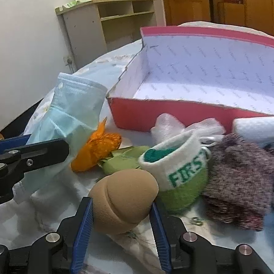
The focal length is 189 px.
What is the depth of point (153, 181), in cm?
11.4
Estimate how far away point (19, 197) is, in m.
0.134
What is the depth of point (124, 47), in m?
0.538
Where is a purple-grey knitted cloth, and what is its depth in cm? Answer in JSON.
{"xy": [242, 180], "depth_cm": 12.0}
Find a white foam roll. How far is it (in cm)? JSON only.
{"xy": [272, 128], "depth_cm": 12.7}
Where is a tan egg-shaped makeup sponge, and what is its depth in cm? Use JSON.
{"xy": [122, 199], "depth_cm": 10.9}
